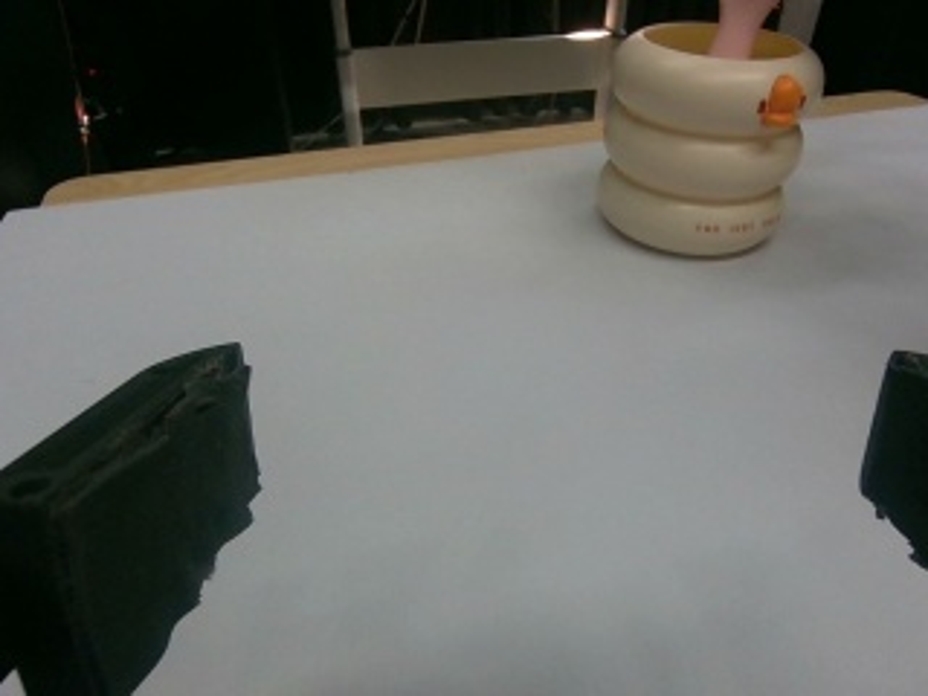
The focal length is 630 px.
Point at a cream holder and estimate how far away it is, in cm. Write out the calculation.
Pixel: (700, 123)
Edges: (694, 252), (720, 59)
Size in pixels = √((720 − 694)² + (252 − 59)²) = 195 px
Actual size ≈ 9.2 cm
Depth = focal length × actual size ÷ size in pixels = 630 × 9.2 ÷ 195 = 29.7 cm
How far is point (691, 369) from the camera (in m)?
0.265
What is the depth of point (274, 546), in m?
0.194
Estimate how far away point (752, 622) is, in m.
0.178
